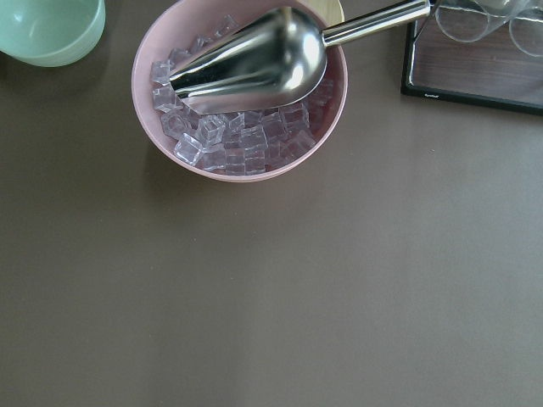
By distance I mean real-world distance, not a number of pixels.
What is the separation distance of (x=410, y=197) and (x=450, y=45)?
0.192 m

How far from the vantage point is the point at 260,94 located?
1.194ft

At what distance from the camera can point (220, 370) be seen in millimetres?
395

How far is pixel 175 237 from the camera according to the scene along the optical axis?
42.4 cm

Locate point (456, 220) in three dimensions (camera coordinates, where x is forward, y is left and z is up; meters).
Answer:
(0.428, -0.201, -0.020)

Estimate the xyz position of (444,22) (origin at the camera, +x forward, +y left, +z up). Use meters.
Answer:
(0.456, -0.200, 0.210)

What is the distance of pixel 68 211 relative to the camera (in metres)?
0.430

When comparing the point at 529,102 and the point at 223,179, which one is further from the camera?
the point at 529,102

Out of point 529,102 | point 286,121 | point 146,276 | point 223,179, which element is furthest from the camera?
point 529,102

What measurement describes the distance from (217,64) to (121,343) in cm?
29.4

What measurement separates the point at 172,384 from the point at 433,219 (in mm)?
322

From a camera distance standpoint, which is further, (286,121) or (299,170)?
(299,170)

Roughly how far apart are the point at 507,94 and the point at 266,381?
0.415m

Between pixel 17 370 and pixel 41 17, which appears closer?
pixel 17 370

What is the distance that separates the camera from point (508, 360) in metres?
0.397

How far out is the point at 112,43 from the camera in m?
0.473

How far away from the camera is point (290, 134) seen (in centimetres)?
38.1

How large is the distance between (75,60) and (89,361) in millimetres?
329

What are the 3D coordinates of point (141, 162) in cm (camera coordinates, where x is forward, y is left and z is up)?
(44.2, 14.8, 4.5)

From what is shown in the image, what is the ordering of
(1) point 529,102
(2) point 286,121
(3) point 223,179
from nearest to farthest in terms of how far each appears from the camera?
(3) point 223,179 < (2) point 286,121 < (1) point 529,102

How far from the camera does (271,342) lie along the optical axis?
15.78 inches

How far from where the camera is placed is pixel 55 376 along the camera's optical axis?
1.291 feet

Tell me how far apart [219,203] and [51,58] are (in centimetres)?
23.7
